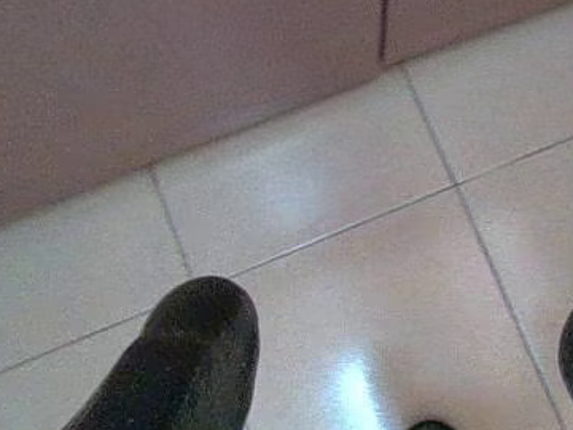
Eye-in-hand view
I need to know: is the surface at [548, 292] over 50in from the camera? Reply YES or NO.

NO.

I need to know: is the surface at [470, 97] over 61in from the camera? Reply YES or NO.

NO.

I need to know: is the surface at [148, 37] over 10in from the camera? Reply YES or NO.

YES.

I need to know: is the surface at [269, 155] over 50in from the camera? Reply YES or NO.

NO.

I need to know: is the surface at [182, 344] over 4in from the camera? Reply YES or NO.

NO.

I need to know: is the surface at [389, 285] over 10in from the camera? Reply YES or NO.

YES.

